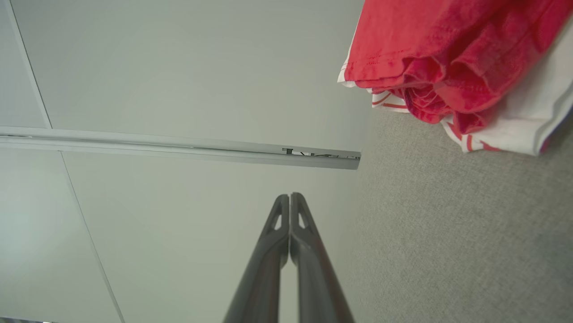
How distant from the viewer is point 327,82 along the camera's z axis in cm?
63.9

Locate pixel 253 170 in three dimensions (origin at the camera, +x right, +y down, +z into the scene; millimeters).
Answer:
(-110, -32, 753)

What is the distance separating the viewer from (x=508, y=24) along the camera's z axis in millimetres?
112

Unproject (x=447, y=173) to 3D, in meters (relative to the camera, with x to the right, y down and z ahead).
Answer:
(0.135, -0.005, 0.183)

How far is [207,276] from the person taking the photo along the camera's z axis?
3.101ft

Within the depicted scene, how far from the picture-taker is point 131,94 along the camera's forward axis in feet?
2.13

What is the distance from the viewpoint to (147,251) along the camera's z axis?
88.6cm

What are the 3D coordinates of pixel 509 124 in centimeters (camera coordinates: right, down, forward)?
(12.9, -3.2, 12.3)

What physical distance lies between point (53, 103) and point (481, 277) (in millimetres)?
1030

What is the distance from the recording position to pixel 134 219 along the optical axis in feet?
2.71

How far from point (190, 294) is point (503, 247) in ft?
3.71

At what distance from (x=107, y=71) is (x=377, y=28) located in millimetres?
755

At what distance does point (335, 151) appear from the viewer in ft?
2.39

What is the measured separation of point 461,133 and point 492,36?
59 millimetres

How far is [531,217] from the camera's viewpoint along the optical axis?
4.63 inches

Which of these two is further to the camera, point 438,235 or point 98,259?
point 98,259

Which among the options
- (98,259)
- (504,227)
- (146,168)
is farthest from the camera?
(98,259)

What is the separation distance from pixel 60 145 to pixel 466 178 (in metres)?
0.99

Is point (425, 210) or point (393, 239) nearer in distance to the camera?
point (425, 210)

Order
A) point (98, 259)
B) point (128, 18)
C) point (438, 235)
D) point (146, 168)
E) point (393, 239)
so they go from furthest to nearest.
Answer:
point (98, 259), point (146, 168), point (128, 18), point (393, 239), point (438, 235)

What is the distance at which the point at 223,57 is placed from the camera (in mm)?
611

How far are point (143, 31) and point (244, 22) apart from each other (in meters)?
0.27

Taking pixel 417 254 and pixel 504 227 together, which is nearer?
pixel 504 227
